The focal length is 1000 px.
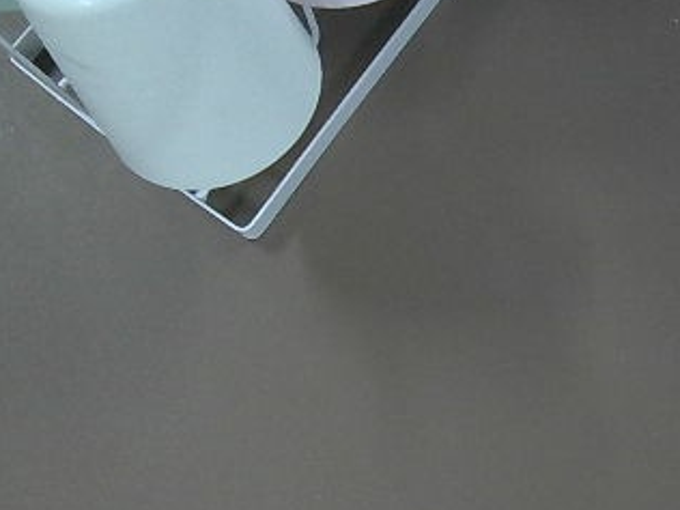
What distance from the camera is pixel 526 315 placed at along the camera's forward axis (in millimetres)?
394

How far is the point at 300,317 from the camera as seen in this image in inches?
16.23

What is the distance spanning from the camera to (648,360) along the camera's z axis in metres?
0.380

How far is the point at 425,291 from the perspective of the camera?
40.4cm

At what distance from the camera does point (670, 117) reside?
15.79 inches

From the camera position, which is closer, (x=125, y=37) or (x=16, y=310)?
(x=125, y=37)

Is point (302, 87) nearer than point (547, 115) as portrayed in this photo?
Yes

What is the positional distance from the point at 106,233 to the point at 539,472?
20.5 centimetres

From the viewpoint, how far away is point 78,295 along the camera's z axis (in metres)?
0.434

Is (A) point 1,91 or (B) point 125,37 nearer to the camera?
(B) point 125,37

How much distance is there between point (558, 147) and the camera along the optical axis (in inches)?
16.04

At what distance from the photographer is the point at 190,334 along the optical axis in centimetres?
42.0

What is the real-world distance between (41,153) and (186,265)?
82 mm

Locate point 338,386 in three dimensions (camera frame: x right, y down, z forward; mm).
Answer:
(0, 53, 402)

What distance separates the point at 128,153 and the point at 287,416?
127mm

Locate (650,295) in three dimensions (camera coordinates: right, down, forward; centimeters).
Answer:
(12.3, 1.6, 38.6)

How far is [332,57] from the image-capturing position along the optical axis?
1.421 ft

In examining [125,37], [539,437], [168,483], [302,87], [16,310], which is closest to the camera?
[125,37]

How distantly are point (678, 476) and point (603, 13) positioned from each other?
193mm

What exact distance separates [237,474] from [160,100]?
0.165m

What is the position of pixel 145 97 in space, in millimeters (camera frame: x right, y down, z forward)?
(-55, -45, 302)

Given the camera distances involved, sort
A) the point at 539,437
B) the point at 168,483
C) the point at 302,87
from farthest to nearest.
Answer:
the point at 168,483, the point at 539,437, the point at 302,87

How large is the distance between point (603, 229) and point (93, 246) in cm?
21.2
